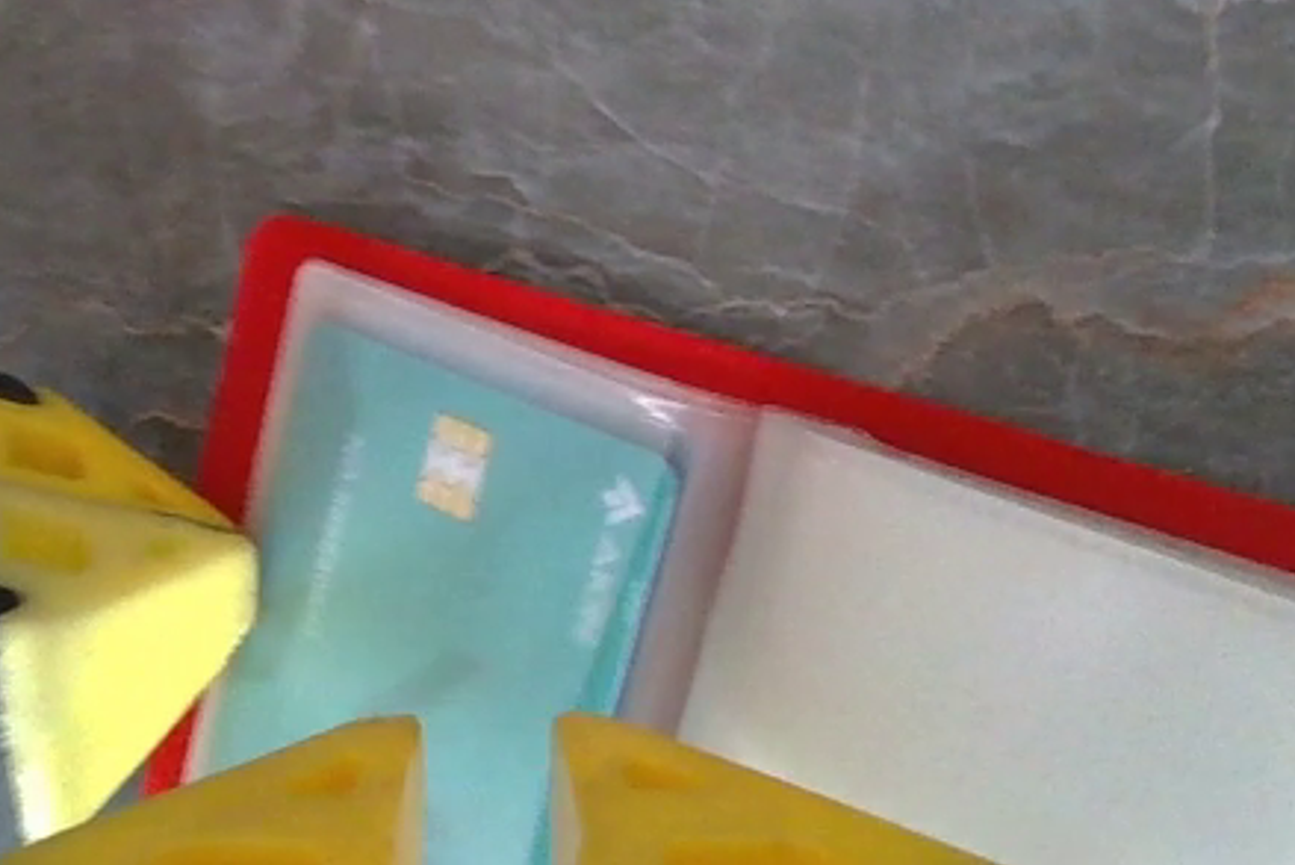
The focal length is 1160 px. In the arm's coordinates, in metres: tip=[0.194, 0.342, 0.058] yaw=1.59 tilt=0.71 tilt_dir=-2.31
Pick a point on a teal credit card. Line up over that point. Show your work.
Teal credit card: at (458, 535)
Going straight down, the gripper lands at: (673, 664)
Gap right in the image ~ -0.026 m
Gap up in the image ~ 0.011 m
Image right, in the arm's axes = (cos(yaw), sin(yaw)) = (cos(1.59), sin(1.59)) = (-0.019, 1.000)
Image up, in the arm's axes = (-sin(yaw), cos(yaw)) = (-1.000, -0.019)
Move = gap right * image right + gap up * image up = -0.026 * (-0.019, 1.000) + 0.011 * (-1.000, -0.019) = (-0.011, -0.026) m
Goal = tip + move = (0.194, 0.342) + (-0.011, -0.026) = (0.183, 0.316) m
Length of the move = sqrt((-0.011)**2 + (-0.026)**2) = 0.028 m
Lined up to begin with (within 0.02 m)? 0.028 >= 0.02, so no
